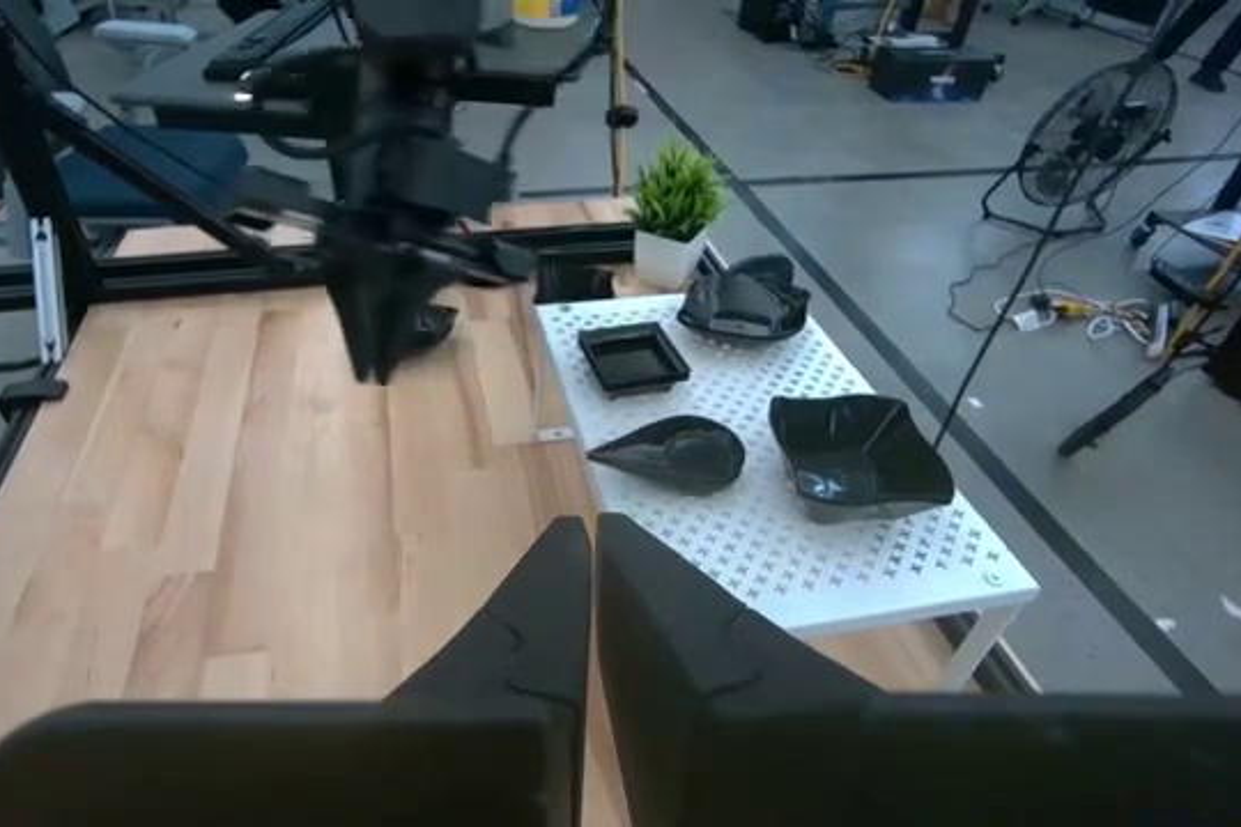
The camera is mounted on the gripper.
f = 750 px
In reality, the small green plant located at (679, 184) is 4 in wide.
